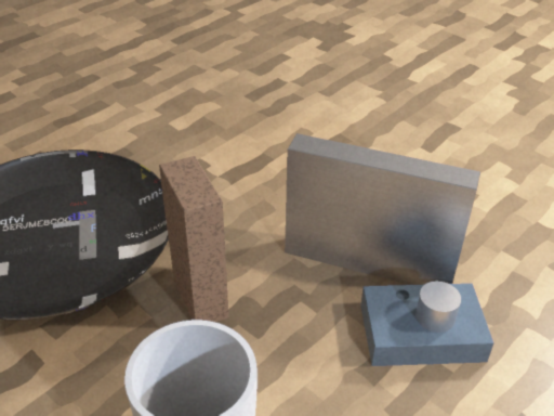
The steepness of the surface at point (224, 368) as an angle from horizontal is 87 degrees.
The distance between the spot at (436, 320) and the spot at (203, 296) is 197 mm.
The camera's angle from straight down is 49 degrees.
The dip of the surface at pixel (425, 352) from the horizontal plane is 90 degrees.
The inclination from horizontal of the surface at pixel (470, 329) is 0 degrees.
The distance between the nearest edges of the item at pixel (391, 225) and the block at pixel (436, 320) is 9 mm.
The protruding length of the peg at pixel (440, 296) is 26 mm.
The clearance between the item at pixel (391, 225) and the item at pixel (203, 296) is 81 mm.
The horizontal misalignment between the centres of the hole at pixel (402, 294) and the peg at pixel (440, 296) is 35 mm.
